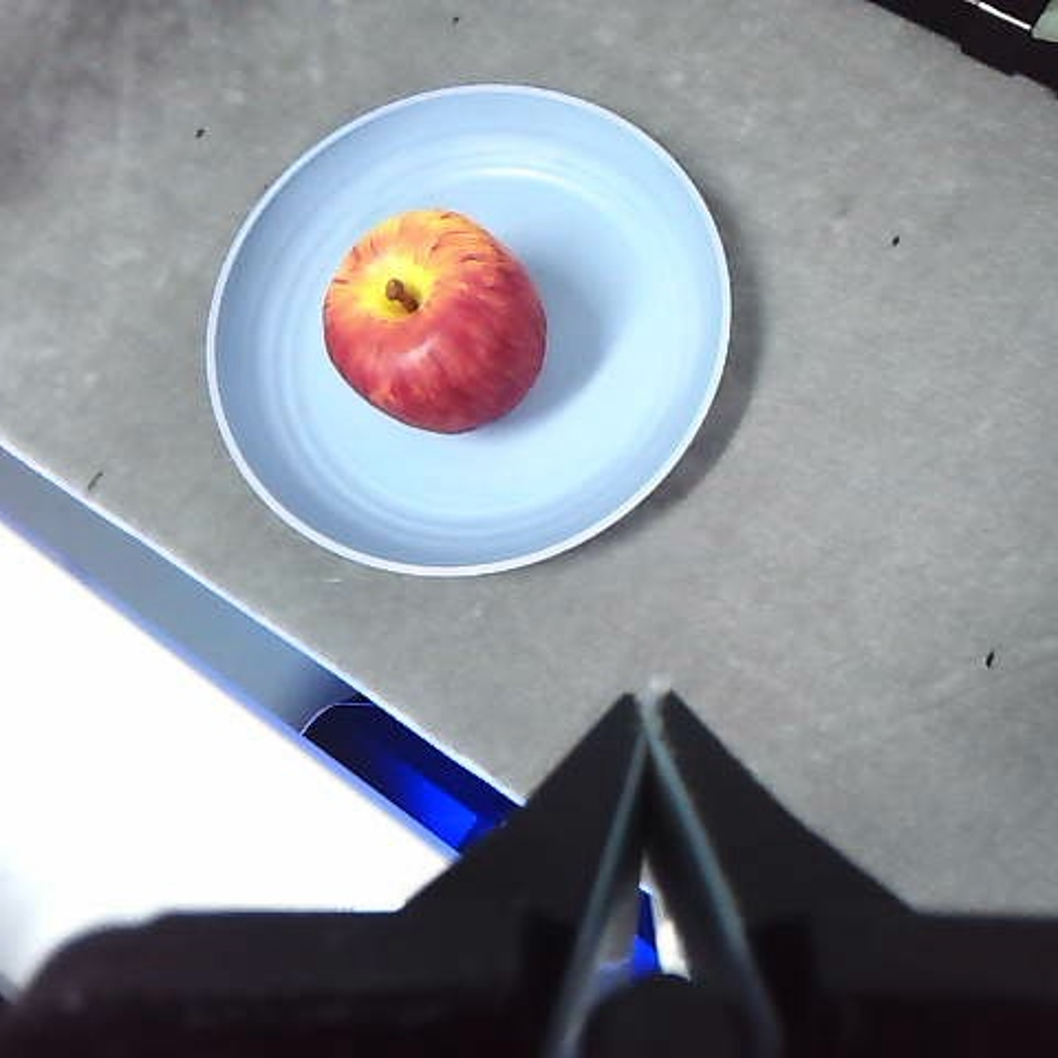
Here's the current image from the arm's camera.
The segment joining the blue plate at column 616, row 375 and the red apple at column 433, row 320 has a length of 3.1 inches.
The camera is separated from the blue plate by 14.8 inches.
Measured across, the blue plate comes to 7.6 inches.
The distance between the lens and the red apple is 12.7 inches.
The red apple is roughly 3.0 inches across.
